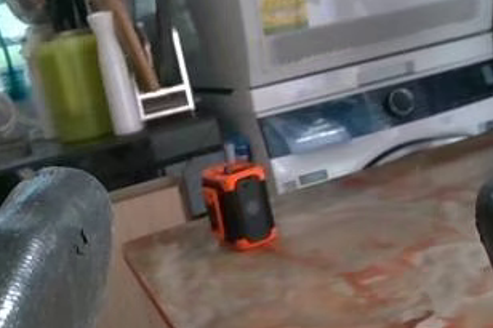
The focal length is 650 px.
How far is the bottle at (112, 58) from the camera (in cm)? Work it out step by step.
True span ≈ 22.5 cm
Edge pixels: (101, 11), (130, 134)
Span in the image = √((130 - 101)² + (134 - 11)²) = 126 px
Depth = focal length · true span / span in the image = 650 · 22.5 / 126 = 116.1 cm
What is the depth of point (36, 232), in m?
0.077
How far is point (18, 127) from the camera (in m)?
1.408
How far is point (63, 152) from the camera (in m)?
1.173
